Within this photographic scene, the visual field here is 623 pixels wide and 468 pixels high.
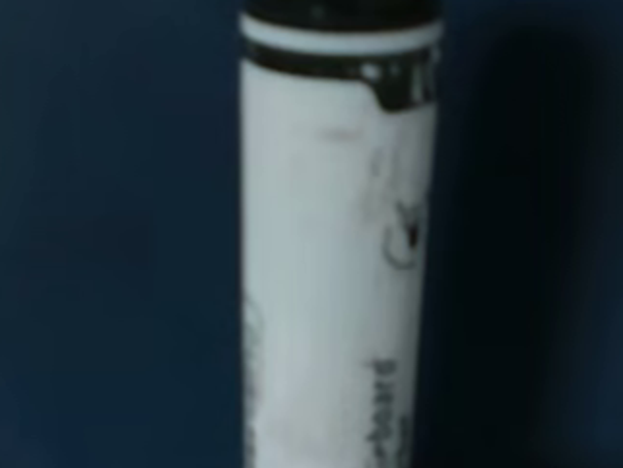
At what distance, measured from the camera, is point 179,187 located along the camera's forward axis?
137 millimetres

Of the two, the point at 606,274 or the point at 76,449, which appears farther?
the point at 76,449

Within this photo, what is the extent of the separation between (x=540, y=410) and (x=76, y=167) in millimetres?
60

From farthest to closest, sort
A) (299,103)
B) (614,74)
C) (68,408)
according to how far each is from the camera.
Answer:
(68,408)
(614,74)
(299,103)

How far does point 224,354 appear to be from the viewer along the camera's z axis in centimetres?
14.3

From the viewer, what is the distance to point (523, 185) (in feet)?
0.41

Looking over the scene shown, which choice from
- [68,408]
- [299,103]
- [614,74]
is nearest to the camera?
[299,103]

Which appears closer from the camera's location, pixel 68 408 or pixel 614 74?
pixel 614 74

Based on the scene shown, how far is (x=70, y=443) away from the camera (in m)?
0.15

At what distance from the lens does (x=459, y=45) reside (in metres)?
0.12

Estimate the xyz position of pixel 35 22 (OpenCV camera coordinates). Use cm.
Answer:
(-3.1, -2.4, 13.3)

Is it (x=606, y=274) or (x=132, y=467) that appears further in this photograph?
(x=132, y=467)

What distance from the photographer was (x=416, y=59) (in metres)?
0.09

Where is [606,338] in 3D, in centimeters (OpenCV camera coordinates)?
(3.2, 1.2, 13.1)

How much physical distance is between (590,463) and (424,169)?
59 mm

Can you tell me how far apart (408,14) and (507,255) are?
0.05 m

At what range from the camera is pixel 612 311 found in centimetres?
13.0

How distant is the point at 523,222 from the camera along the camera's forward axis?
12.8 centimetres

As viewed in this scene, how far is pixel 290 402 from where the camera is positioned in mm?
96

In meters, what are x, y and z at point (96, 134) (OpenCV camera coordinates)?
(-0.025, -0.011, 0.137)

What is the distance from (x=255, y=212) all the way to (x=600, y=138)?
48mm
